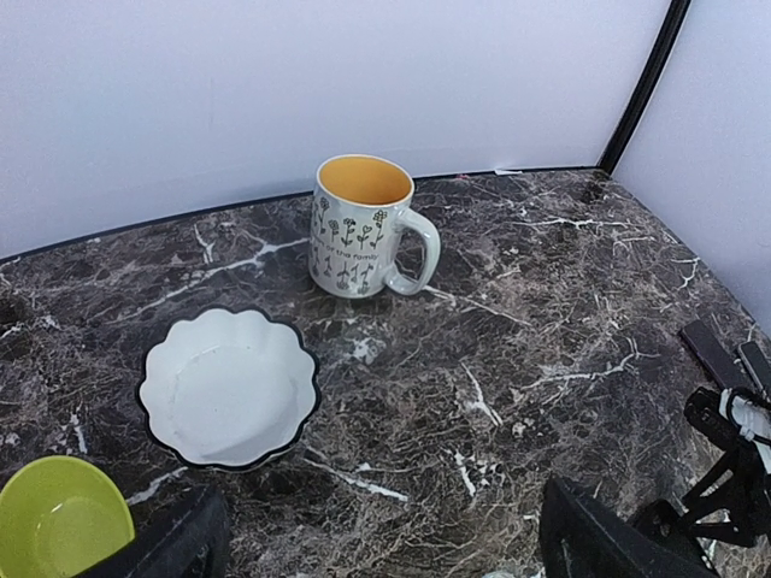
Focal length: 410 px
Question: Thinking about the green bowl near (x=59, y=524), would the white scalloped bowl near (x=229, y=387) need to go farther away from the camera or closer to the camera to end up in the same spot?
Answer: closer

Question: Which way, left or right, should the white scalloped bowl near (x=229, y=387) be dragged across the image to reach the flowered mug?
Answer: right

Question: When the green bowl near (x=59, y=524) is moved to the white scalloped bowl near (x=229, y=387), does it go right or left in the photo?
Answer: right

